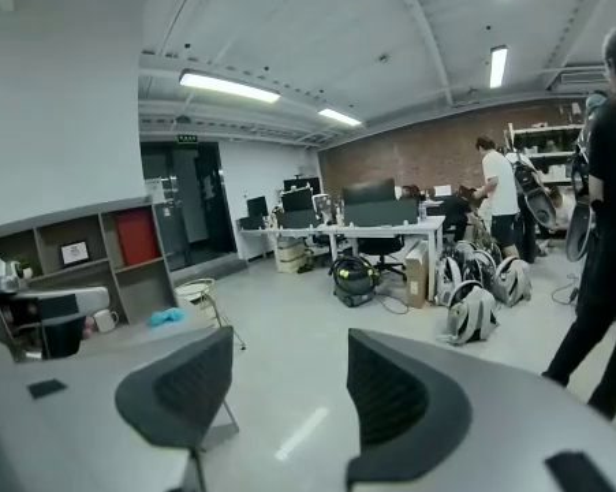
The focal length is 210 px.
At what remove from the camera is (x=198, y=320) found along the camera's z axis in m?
0.828

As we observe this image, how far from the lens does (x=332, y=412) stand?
1049mm

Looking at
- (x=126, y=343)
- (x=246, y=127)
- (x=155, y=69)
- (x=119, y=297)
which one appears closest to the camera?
(x=126, y=343)

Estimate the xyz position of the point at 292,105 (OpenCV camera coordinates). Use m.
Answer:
(-0.233, -2.534, 3.241)

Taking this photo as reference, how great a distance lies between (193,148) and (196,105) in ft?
4.727

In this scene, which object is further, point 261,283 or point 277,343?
point 261,283

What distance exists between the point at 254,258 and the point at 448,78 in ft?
17.108

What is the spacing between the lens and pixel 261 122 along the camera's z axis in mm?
3358

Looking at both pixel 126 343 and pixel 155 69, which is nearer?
pixel 126 343

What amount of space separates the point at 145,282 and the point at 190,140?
9.289 feet

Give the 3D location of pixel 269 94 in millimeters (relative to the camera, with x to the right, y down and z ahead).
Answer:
(-424, -1778, 2032)

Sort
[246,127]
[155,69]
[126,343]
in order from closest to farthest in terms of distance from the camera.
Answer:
1. [126,343]
2. [155,69]
3. [246,127]

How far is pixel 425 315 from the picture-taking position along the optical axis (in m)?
1.779

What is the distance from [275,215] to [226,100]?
78.62 inches

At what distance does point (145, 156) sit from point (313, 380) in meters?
4.121

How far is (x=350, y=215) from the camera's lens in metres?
2.336

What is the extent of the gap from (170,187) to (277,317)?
3079 millimetres

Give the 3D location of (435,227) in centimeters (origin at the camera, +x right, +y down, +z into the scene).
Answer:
(116.4, -15.2, 174.4)

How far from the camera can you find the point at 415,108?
12.519ft

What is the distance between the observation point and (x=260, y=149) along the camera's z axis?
14.990 feet

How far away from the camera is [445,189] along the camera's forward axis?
3.888 m

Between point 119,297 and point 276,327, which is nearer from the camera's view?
point 119,297

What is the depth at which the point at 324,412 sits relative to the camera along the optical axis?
1054mm
